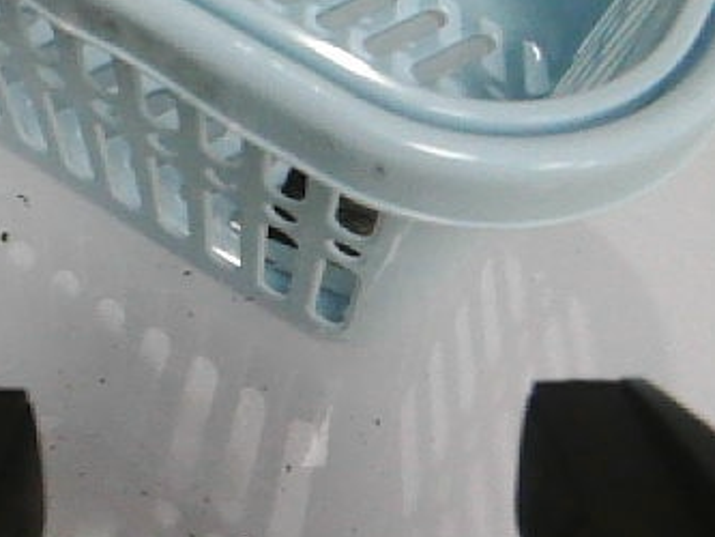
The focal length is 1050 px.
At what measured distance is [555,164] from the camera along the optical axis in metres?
0.186

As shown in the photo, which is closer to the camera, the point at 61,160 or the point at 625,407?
the point at 625,407

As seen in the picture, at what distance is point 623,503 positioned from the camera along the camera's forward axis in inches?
3.74

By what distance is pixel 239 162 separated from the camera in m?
0.266

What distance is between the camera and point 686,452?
0.096 metres

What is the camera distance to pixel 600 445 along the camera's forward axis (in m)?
0.102

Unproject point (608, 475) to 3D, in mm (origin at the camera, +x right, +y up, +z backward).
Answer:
(22, -18, -98)

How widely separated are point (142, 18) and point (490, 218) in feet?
0.240

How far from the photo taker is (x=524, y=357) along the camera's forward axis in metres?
0.375

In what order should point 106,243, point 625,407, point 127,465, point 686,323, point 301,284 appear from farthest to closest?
point 686,323
point 106,243
point 127,465
point 301,284
point 625,407

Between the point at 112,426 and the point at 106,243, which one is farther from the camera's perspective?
the point at 106,243

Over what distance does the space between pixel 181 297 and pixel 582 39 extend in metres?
0.177

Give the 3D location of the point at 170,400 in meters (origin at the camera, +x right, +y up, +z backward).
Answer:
(-0.061, -0.043, -0.348)

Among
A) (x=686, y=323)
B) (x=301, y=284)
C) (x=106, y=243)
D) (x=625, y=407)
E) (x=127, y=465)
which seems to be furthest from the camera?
(x=686, y=323)

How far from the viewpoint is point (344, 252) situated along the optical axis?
28.5 cm

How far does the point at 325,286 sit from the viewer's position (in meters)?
0.330

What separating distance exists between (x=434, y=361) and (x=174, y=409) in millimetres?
90

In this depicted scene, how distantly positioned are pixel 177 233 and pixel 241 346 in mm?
45

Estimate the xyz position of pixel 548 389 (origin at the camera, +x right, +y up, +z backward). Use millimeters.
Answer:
(19, -12, -110)

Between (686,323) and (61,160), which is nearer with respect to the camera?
(61,160)

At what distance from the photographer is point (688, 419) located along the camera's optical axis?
0.331 ft

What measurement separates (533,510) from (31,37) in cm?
21.2

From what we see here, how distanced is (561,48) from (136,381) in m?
0.206
